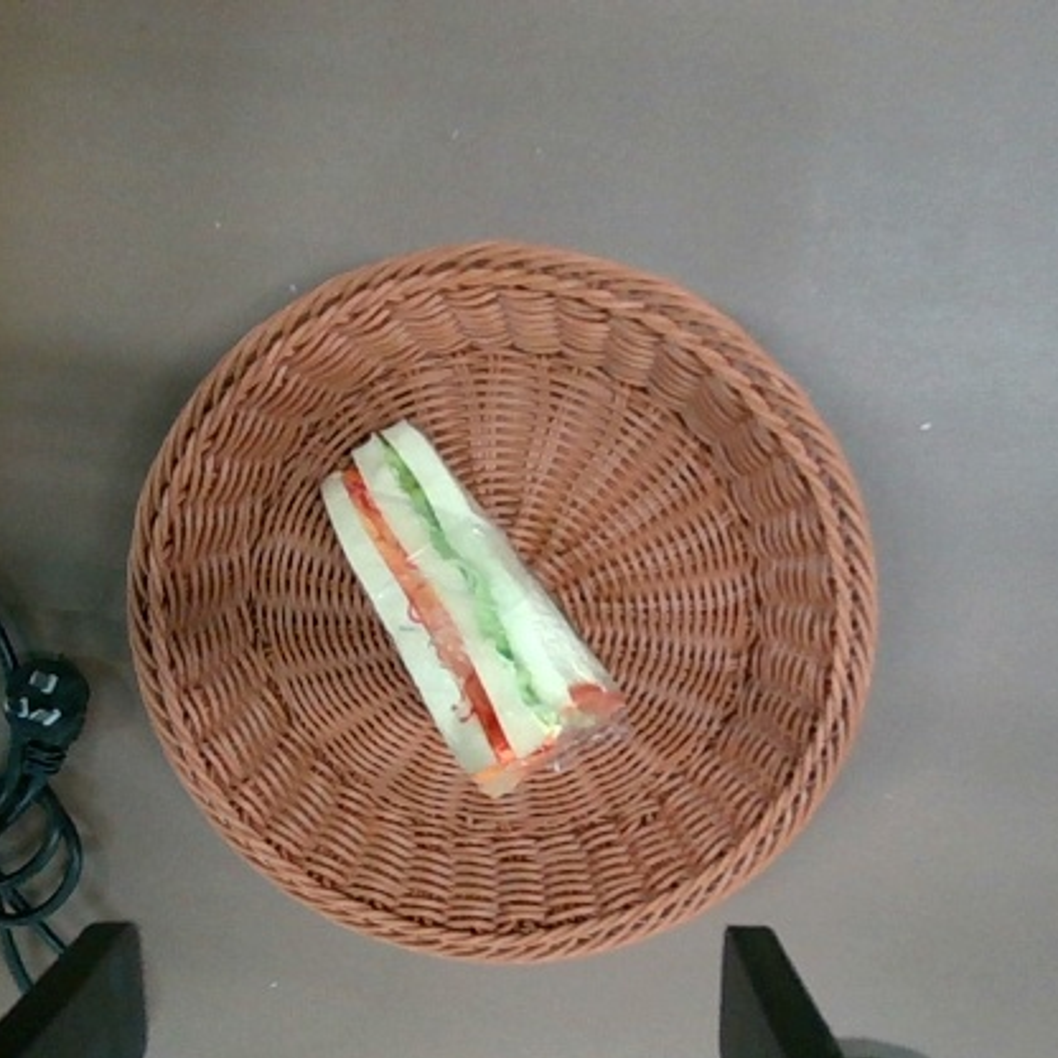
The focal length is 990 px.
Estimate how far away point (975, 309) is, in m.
0.395
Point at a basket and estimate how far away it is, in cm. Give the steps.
Location: (761, 484)
Opposite edges: (128, 602), (876, 602)
Apparent size = 876 − 128 = 748 px
True size ≈ 29.1 cm
Depth = focal length × true size / apparent size = 990 × 29.1 / 748 = 38.5 cm
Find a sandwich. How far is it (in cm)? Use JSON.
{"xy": [459, 606], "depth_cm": 34.2}
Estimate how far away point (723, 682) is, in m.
0.432
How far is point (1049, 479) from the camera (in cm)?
41.3
